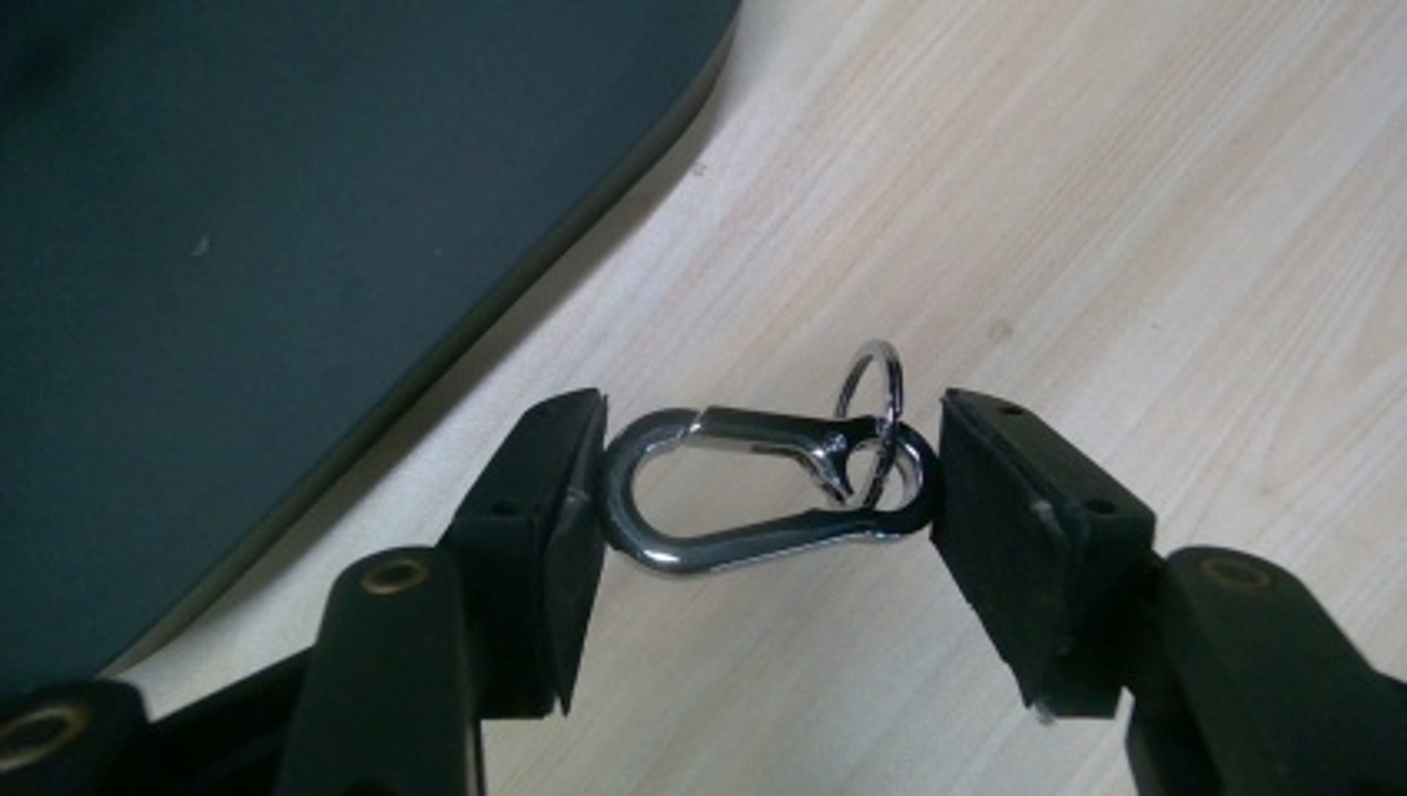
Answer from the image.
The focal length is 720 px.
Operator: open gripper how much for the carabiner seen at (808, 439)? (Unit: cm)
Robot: About 1.8 cm, judging by the image.
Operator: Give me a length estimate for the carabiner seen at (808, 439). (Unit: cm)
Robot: About 4.6 cm.
